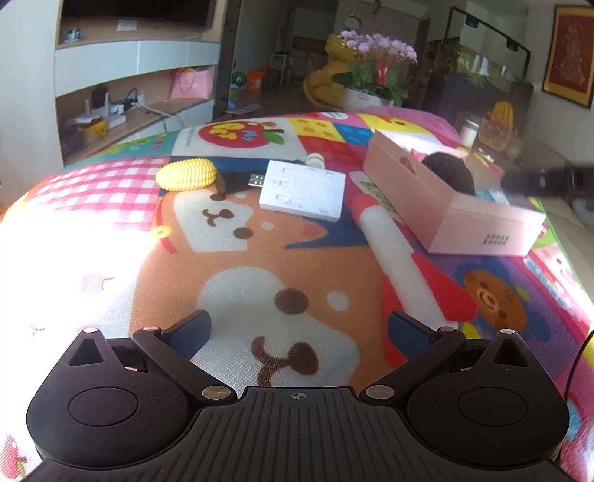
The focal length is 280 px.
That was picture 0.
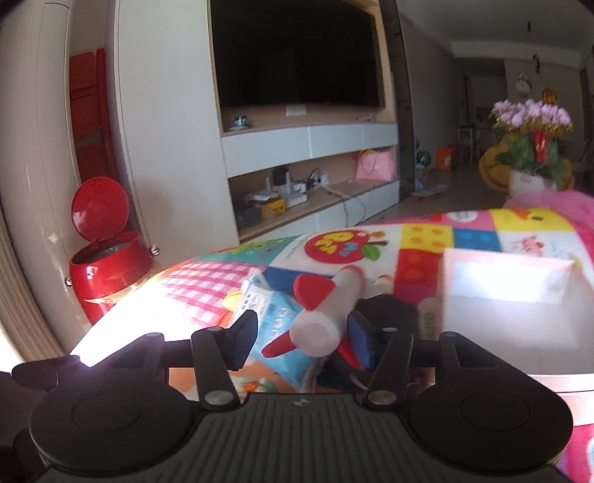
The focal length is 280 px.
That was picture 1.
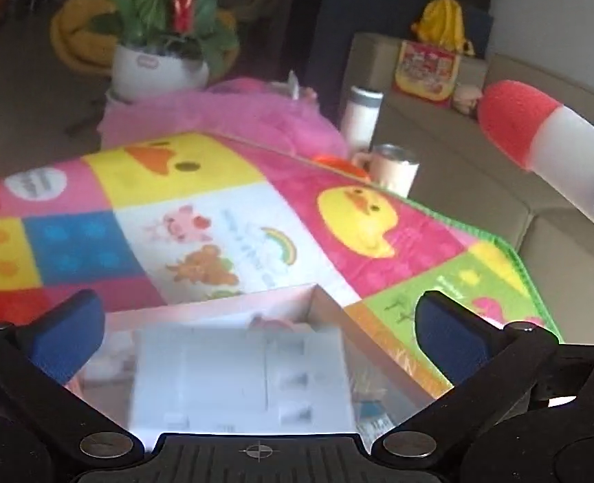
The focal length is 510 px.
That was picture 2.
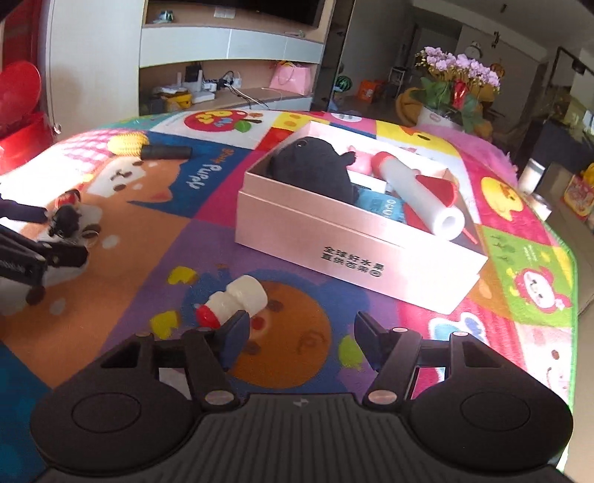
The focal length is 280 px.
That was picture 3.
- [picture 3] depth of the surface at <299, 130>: 0.31 m
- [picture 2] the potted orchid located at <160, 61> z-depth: 1.14 m
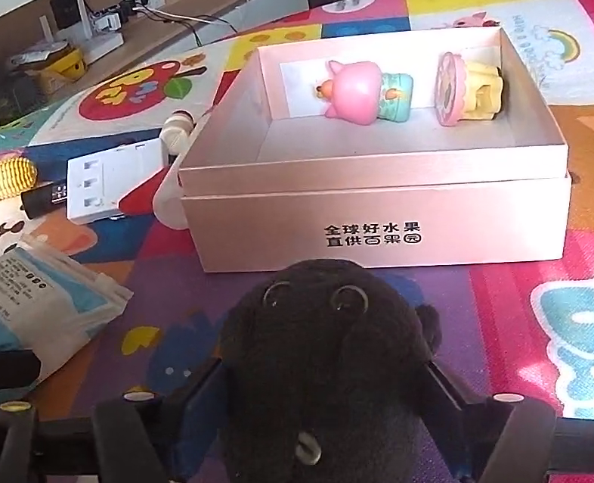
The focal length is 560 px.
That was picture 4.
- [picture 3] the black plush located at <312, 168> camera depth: 0.22 m
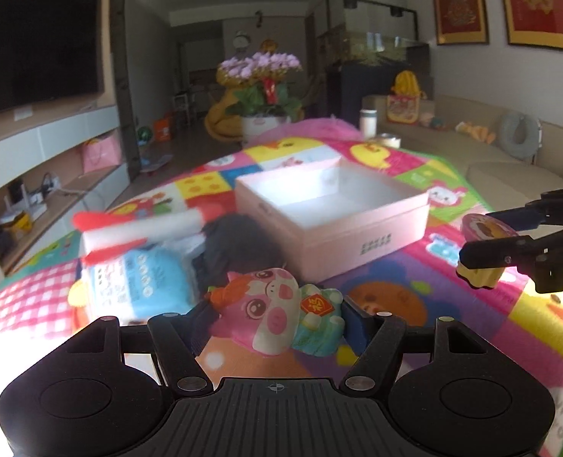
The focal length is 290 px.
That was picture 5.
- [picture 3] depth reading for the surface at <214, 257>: 0.22 m
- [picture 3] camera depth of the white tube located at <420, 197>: 0.22 m
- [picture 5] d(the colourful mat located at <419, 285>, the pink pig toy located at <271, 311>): 0.23 m
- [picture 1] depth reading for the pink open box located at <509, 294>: 0.29 m
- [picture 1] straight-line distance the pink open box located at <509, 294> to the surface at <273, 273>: 0.35 m
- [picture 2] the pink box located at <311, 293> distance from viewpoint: 0.40 m
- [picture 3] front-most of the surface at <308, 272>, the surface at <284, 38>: the surface at <308, 272>
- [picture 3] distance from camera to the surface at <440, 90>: 1.00 m
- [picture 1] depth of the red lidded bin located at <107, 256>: 0.55 m
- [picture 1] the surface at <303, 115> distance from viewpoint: 1.68 m
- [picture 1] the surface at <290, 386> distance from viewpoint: 0.24 m
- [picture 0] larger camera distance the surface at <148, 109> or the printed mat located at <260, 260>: the surface at <148, 109>
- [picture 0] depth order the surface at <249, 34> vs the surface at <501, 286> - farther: the surface at <249, 34>
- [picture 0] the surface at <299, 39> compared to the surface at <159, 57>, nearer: the surface at <159, 57>
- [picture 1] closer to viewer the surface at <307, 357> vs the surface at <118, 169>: the surface at <307, 357>
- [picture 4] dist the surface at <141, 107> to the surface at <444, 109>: 0.31 m
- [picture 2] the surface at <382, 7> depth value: 2.22 m
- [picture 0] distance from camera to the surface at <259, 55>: 3.87 m
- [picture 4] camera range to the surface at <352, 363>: 0.12 m
